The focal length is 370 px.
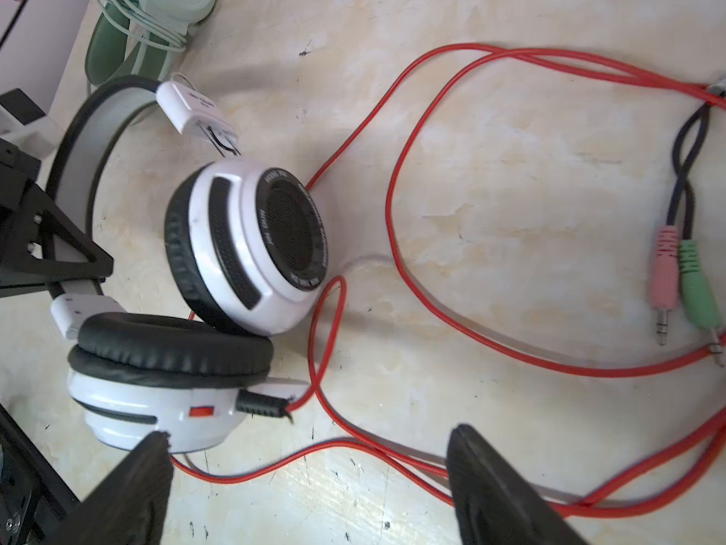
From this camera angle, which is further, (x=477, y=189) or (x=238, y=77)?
(x=238, y=77)

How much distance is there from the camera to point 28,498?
1.098 ft

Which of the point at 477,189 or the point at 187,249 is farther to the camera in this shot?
the point at 477,189

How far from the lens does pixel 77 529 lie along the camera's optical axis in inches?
2.44

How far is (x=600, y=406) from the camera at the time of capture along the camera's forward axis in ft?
0.616

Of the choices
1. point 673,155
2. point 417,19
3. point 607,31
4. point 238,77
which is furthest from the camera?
point 238,77

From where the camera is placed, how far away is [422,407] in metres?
0.217

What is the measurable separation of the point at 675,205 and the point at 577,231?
37 mm

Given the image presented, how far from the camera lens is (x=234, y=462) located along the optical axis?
259 mm

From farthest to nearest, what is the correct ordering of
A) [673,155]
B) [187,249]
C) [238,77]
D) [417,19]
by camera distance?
[238,77], [417,19], [673,155], [187,249]

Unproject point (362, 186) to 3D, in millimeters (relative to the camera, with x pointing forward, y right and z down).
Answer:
(257, -3, -57)

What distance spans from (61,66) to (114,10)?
12.61 inches

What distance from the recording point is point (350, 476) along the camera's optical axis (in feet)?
0.741

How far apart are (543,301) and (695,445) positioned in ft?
0.228

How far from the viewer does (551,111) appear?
0.216 m

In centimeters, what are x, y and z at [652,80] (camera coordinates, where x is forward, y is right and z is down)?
(19.5, 13.7, -8.8)

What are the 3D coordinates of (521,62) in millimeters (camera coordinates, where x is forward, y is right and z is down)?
(227, 93, -118)

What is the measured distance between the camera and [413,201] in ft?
0.785

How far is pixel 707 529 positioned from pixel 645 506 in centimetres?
1.7

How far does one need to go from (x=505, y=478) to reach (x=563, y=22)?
0.784 feet

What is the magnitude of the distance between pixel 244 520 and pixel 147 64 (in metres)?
0.398

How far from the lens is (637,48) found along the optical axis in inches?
8.05

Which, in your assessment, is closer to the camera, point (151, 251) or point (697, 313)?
point (697, 313)
